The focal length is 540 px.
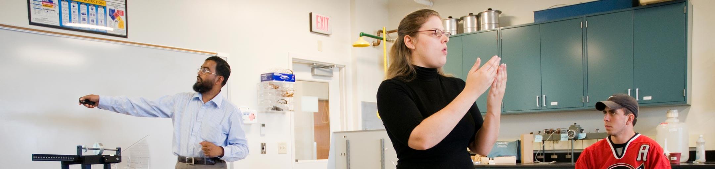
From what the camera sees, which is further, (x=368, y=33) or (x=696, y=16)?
(x=368, y=33)

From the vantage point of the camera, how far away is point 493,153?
575 cm

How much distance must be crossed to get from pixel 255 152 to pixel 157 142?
3.34 ft

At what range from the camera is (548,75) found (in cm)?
539

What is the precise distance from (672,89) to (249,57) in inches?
149

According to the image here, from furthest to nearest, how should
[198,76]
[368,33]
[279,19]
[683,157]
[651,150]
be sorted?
[368,33] > [279,19] > [683,157] > [198,76] > [651,150]

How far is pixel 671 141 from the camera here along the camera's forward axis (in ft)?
15.4

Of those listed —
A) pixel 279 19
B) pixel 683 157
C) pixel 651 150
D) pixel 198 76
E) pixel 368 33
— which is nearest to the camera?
pixel 651 150

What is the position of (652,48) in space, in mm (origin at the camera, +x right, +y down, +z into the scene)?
(2613, -315, 4809)

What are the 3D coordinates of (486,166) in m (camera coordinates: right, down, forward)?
(1.26, 0.80, 5.32)

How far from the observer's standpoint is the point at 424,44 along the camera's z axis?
1420mm

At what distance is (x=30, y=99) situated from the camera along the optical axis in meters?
3.58

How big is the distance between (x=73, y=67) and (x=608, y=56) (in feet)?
14.8

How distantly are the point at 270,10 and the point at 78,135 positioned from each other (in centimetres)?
221

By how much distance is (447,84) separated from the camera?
4.88 feet

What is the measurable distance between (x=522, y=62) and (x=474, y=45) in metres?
0.55

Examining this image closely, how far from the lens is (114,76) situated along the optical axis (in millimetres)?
4004

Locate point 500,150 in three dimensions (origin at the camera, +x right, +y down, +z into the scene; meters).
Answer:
(1.50, 0.70, 5.71)

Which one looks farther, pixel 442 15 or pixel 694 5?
pixel 442 15

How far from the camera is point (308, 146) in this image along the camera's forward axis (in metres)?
5.79

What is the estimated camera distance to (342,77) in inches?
248

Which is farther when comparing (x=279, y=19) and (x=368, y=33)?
(x=368, y=33)

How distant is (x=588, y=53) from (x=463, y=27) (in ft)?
4.54
